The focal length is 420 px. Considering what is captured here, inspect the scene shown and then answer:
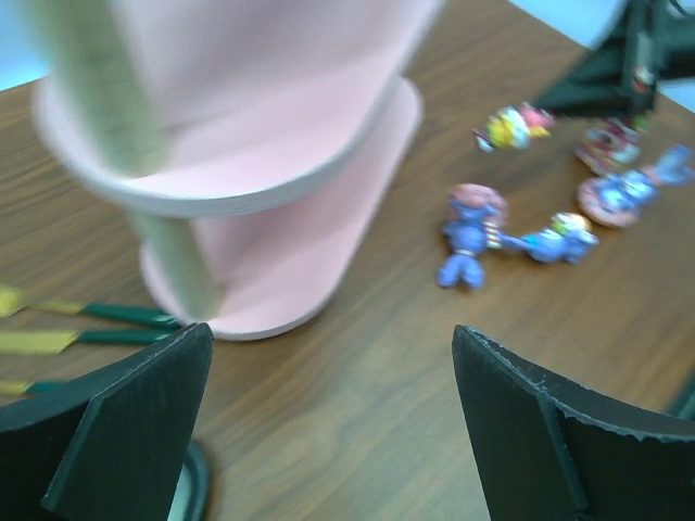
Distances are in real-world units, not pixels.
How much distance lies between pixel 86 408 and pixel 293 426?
0.871 ft

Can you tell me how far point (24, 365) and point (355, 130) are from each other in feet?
1.04

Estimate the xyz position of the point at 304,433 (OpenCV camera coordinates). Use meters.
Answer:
(-0.038, 0.129, 0.322)

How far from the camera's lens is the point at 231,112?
22.0 centimetres

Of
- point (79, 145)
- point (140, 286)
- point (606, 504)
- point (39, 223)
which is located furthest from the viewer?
point (39, 223)

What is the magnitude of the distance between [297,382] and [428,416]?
10.9 centimetres

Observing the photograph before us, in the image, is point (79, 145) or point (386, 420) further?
point (386, 420)

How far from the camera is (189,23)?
25.7 centimetres

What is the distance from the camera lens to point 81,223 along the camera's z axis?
0.40 metres

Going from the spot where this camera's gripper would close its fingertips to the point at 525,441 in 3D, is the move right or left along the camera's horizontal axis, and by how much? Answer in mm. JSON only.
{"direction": "right", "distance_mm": 44}

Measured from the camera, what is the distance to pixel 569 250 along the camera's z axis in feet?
1.35

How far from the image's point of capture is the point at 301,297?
0.35 meters

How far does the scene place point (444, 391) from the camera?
1.146 feet

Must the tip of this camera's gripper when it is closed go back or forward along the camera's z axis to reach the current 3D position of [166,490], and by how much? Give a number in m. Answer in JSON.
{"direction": "back", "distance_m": 0.037}

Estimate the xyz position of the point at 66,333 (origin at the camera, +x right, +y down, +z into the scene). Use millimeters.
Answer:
(-233, 57, 339)

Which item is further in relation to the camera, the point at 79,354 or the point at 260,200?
the point at 79,354

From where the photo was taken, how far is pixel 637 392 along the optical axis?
36.4cm

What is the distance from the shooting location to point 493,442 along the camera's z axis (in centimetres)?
10.7

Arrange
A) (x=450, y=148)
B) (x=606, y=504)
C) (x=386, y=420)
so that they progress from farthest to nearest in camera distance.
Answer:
1. (x=450, y=148)
2. (x=386, y=420)
3. (x=606, y=504)

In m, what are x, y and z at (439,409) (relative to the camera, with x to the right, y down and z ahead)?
(0.068, 0.118, 0.341)

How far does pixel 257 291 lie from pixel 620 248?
37.8 cm

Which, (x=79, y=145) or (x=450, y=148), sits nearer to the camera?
(x=79, y=145)

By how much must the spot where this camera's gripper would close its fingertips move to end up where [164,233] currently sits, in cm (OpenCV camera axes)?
(-9.9, -4.1, 8.9)

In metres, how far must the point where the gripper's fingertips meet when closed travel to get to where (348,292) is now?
0.24

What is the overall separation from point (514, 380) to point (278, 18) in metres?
0.27

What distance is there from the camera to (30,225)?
39.5 centimetres

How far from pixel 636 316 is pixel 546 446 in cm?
40.2
